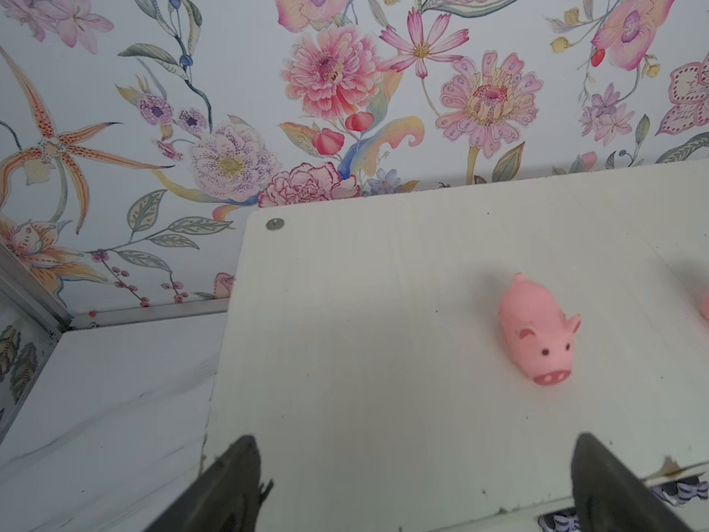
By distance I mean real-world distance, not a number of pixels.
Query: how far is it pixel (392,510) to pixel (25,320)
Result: approx 75.3 cm
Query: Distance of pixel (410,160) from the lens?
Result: About 55.7 cm from the camera.
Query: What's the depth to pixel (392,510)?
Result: 14.8 cm or so.
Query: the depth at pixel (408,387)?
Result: I'd estimate 17.9 cm.
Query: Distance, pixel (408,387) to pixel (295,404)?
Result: My estimate is 5.2 cm.
